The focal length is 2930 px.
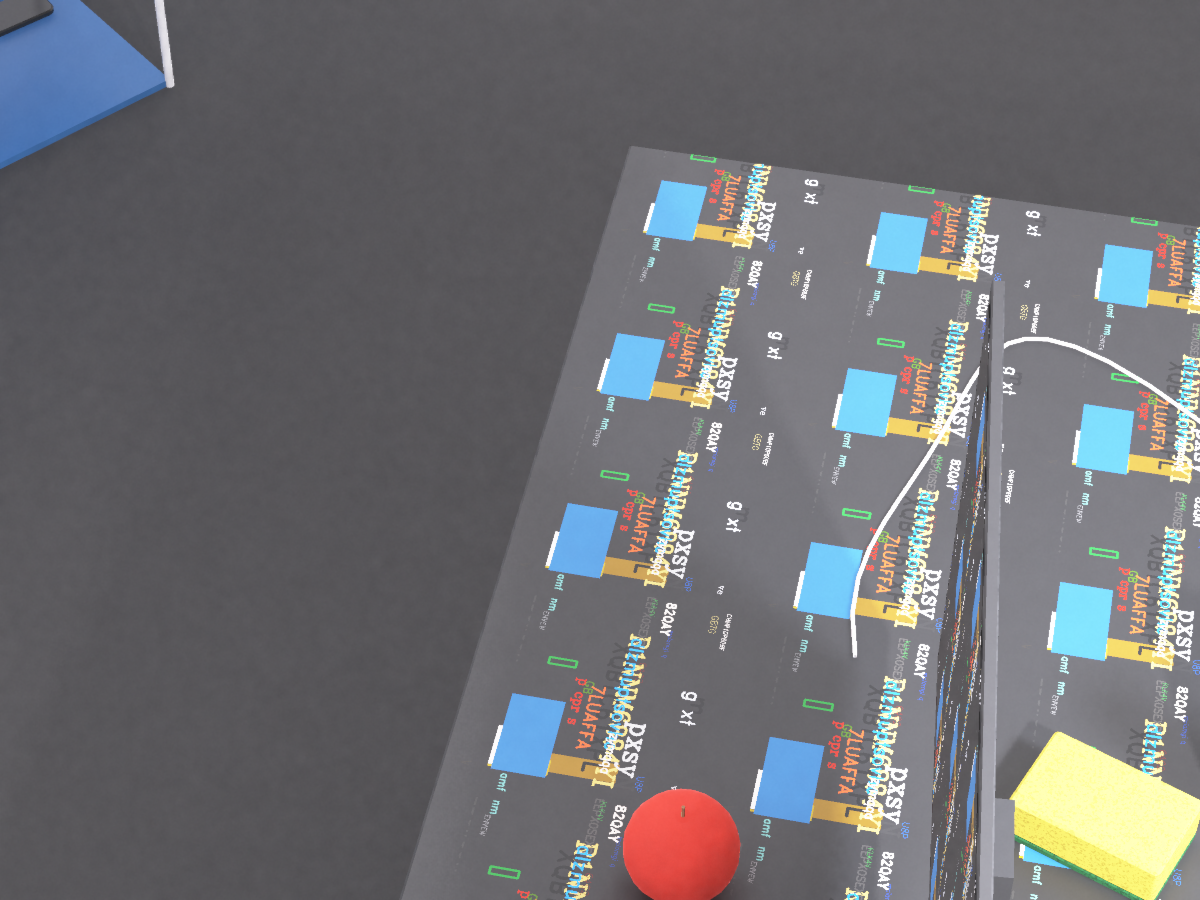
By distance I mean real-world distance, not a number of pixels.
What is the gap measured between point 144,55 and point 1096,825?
199.7cm

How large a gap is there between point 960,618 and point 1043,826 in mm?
267

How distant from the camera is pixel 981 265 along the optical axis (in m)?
2.414

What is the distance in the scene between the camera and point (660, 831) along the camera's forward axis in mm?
1940

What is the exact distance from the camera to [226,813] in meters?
2.830

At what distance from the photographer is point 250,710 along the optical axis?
2.915 meters

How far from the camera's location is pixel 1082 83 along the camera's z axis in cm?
357.9

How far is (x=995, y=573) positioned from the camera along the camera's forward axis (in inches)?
63.17

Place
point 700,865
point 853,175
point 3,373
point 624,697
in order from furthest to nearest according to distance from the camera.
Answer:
1. point 853,175
2. point 3,373
3. point 624,697
4. point 700,865

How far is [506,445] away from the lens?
316.3 centimetres

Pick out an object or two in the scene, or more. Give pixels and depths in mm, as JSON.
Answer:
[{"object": "sponge", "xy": [1104, 818], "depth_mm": 1986}]

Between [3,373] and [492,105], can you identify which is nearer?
[3,373]

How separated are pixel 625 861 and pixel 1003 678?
1.097ft

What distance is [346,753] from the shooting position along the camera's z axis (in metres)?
2.880

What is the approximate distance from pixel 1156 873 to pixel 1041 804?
0.090m

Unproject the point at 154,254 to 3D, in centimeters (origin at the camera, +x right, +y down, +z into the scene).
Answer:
(-51.2, -22.5, 336.3)

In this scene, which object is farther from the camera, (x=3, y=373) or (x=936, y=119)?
(x=936, y=119)

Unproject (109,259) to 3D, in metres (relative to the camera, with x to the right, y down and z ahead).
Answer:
(-0.562, -0.218, 3.357)
